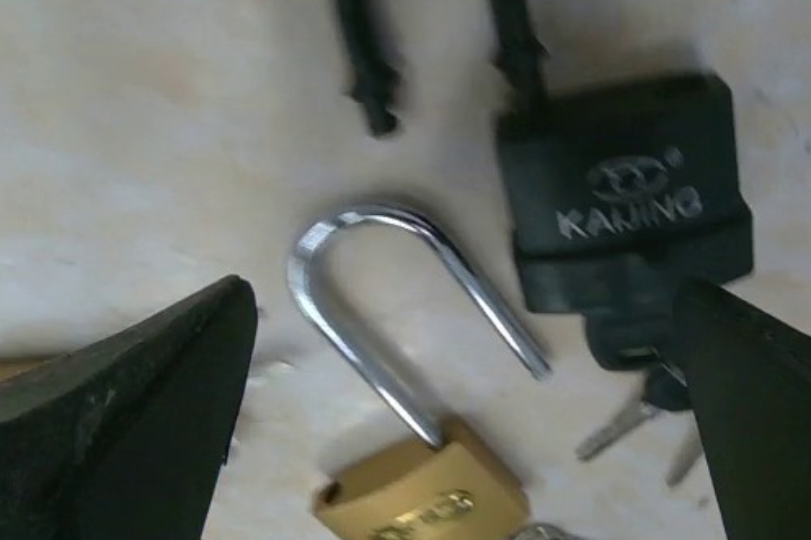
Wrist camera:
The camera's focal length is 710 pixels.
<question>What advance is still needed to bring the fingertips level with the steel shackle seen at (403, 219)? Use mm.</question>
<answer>Around 33mm.</answer>
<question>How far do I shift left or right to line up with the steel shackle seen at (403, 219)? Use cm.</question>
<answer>Left 1.8cm.</answer>
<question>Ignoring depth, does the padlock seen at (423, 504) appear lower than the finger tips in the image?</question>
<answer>Yes.</answer>
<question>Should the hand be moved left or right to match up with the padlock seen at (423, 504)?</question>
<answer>Left.</answer>
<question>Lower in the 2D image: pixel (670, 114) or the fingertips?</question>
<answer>The fingertips.</answer>
